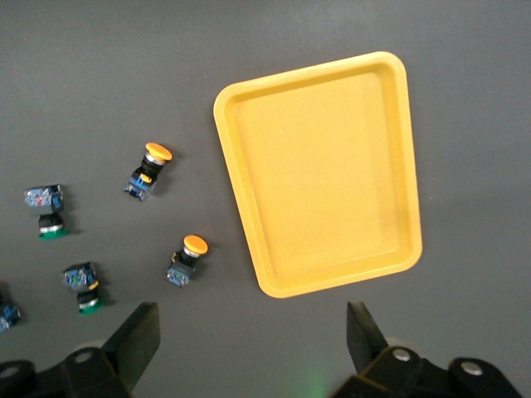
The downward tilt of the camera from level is 74 deg.
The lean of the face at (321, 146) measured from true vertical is 90 deg.
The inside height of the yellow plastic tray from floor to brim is 1.2 in.
